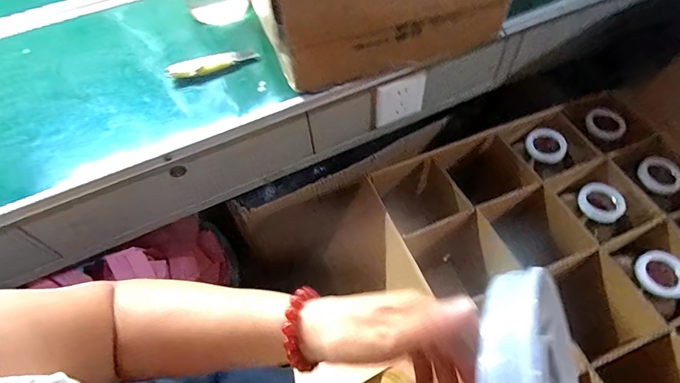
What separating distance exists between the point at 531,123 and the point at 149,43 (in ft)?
1.941

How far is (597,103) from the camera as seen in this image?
2.181ft

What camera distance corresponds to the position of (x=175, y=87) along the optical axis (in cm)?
51.6

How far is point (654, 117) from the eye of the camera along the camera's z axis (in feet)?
2.058

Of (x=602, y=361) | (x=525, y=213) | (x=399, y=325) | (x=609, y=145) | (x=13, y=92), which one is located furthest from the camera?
(x=525, y=213)

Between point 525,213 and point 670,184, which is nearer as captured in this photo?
point 670,184

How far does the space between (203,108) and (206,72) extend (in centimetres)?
4.9

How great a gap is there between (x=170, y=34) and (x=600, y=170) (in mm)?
656

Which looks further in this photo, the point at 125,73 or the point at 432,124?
the point at 432,124

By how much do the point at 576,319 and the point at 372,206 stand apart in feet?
1.201

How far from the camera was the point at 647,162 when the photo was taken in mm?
599

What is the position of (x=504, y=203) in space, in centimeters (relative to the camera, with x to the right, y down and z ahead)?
(23.3, 1.7, 57.5)

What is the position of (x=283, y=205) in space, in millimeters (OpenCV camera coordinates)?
(-99, 25, 714)

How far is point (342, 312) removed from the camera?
274 millimetres

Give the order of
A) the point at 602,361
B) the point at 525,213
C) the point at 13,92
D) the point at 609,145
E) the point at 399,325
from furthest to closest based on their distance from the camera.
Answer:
the point at 525,213 > the point at 609,145 > the point at 13,92 > the point at 602,361 > the point at 399,325

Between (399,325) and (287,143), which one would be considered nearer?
(399,325)

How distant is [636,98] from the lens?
63.9 cm

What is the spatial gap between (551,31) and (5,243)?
0.830m

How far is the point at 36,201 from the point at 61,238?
0.113 metres

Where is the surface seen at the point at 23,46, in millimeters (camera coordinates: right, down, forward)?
(-457, -210, 588)

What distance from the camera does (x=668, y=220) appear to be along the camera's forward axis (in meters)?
0.540

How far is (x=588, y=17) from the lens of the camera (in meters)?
0.654

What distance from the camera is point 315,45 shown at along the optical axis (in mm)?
444
